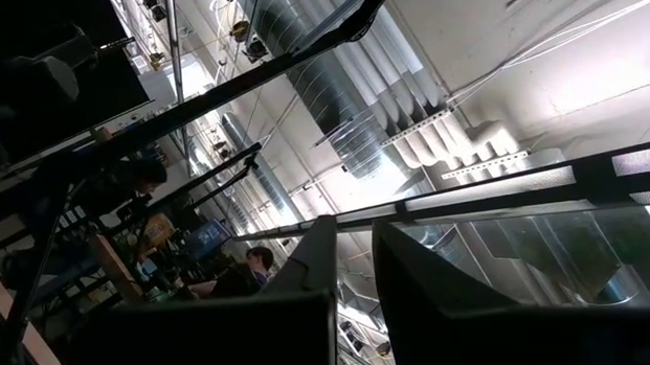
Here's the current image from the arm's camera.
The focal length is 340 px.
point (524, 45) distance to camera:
1.8 m
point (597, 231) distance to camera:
1.5 m
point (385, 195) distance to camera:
3.0 m
